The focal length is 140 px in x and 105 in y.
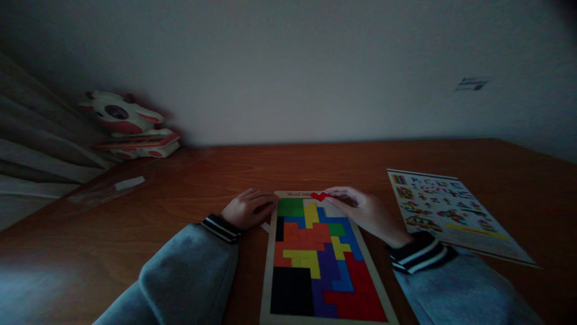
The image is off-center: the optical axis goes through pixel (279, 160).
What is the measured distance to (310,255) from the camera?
0.800ft

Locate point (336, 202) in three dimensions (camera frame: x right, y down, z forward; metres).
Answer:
(0.118, 0.115, 0.290)

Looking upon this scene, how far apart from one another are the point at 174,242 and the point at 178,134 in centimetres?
54.2

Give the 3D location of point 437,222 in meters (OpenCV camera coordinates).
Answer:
(0.327, 0.167, 0.286)

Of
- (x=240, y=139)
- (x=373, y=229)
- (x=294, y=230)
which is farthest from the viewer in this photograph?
(x=240, y=139)

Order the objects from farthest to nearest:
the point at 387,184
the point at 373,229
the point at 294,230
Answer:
the point at 387,184 → the point at 294,230 → the point at 373,229

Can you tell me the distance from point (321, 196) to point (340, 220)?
0.235 ft

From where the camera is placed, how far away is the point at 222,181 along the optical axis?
0.434 m

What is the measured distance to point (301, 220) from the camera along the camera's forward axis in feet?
0.983

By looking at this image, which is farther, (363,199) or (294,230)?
(294,230)

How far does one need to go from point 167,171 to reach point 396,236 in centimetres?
66.1

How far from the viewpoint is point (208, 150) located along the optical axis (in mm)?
599

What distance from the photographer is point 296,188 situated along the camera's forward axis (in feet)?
1.249

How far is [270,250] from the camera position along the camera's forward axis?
255mm

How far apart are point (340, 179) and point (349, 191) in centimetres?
12.2

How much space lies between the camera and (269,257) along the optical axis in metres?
0.246

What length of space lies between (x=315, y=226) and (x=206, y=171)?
402 millimetres

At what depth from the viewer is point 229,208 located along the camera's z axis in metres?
0.282

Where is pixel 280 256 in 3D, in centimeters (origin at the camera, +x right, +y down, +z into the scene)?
(0.1, 22.4, 24.7)

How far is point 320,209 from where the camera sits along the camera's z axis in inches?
12.59

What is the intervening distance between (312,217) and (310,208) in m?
0.026

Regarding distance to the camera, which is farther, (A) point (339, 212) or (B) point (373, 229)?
(A) point (339, 212)

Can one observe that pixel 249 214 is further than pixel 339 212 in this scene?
No
